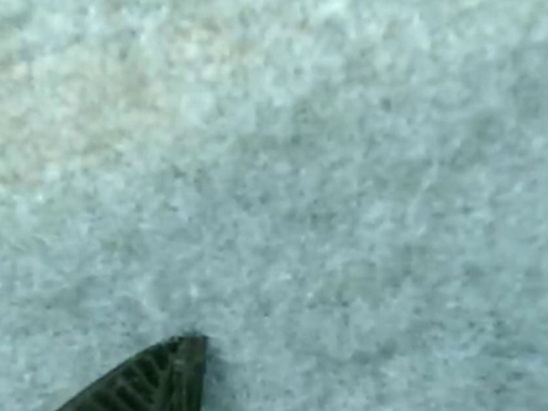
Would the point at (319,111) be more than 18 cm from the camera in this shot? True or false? false
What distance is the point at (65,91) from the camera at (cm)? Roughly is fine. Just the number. 11
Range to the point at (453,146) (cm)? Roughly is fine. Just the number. 11
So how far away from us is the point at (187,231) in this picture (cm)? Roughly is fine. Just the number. 11
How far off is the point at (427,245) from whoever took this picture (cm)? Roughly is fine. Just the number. 11
